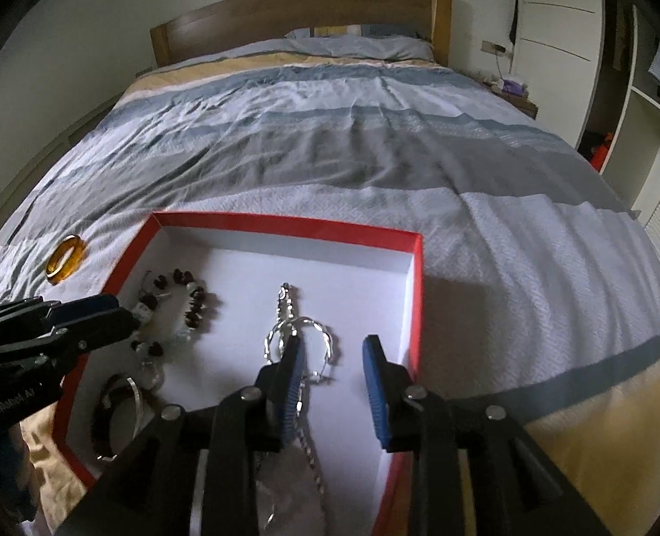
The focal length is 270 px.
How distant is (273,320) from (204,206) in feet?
0.504

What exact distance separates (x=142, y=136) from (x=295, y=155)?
1.528ft

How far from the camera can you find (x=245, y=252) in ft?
0.633

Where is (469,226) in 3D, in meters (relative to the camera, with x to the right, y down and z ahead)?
(0.116, -0.035, 0.199)

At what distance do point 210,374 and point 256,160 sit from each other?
0.790ft

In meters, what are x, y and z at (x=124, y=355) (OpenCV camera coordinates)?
(-0.150, 0.063, 0.145)

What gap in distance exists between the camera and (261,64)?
34.98 inches

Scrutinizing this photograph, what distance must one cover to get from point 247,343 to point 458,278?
14.3 centimetres

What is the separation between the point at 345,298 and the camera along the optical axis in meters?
0.166

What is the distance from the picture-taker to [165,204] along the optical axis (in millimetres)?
255

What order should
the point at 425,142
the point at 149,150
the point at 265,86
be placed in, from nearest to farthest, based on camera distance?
the point at 425,142 → the point at 149,150 → the point at 265,86

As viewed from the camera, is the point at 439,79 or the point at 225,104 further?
the point at 439,79

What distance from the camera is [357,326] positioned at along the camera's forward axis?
155mm

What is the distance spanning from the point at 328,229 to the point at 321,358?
0.249ft

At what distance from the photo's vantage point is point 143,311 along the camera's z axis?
0.541 ft

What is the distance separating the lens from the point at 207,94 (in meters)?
0.656

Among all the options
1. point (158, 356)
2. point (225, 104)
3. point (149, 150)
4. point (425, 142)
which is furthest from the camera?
point (225, 104)

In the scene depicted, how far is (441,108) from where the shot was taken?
41.3cm

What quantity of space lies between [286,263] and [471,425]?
15.1cm

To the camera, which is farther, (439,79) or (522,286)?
(439,79)

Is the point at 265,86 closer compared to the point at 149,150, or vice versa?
the point at 149,150

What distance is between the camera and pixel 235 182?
263 mm

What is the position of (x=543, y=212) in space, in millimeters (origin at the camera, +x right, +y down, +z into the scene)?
(216, -58, 204)
